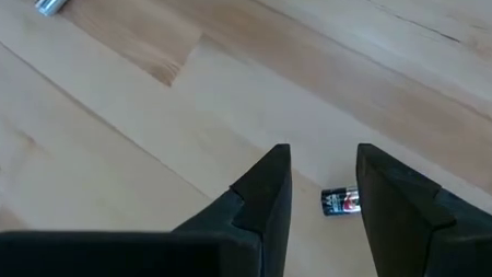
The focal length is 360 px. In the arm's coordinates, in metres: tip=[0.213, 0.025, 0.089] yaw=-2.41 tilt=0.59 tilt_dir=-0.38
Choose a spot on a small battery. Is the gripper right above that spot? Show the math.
Small battery: at (340, 200)
Where the gripper would land: (355, 162)
Error right in the picture ≈ -0.007 m
Error up in the picture ≈ -0.020 m
Picture right, in the arm's axes = (cos(yaw), sin(yaw)) = (cos(-2.41), sin(-2.41)) = (-0.744, -0.668)
Picture up, in the arm's axes = (-sin(yaw), cos(yaw)) = (0.668, -0.744)
Move = error right × picture right + error up × picture up = -0.007 × (-0.744, -0.668) + (-0.020) × (0.668, -0.744) = (-0.008, 0.020) m
Target = tip + move = (0.213, 0.025) + (-0.008, 0.020) = (0.205, 0.045) m
Length of the move = √((-0.008)² + 0.020²) = 0.022 m
Lined up (within 0.02 m)? 0.022 ≥ 0.02, so no
